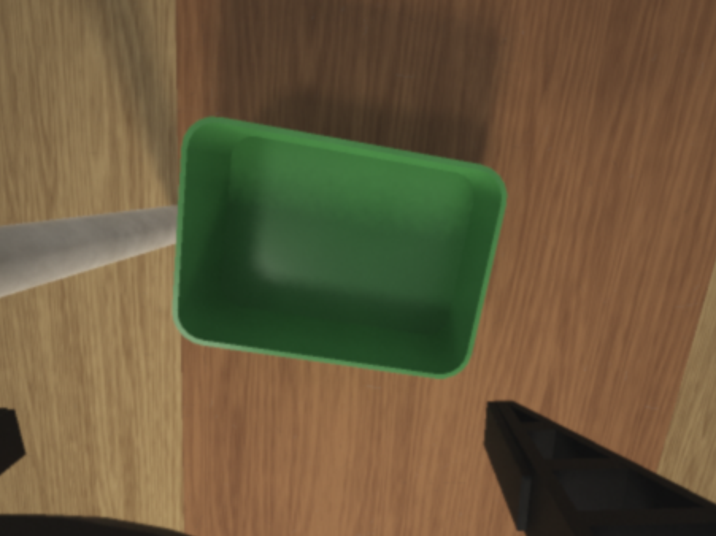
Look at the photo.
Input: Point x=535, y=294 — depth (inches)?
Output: 15 inches
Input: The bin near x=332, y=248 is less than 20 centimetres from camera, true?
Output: no
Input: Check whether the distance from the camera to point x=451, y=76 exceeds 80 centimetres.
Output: no
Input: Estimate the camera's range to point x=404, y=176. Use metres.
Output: 0.36 metres
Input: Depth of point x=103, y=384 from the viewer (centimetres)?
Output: 126 centimetres
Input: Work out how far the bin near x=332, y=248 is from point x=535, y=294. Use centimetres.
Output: 20 centimetres
